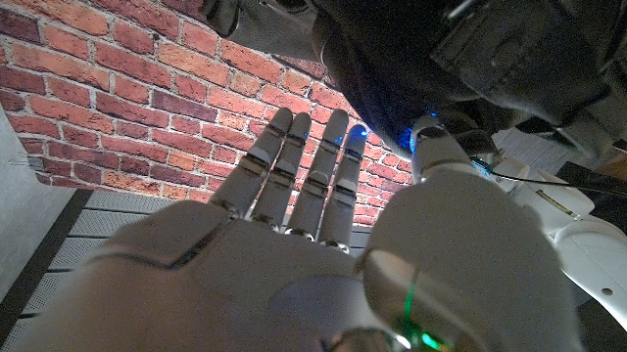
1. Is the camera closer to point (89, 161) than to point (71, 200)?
yep
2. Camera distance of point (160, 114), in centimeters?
71.4 cm
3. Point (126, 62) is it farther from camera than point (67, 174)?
nope
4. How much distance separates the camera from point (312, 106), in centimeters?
80.7 cm
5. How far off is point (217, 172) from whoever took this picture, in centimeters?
87.7 cm
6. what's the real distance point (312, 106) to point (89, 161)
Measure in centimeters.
80.1 cm
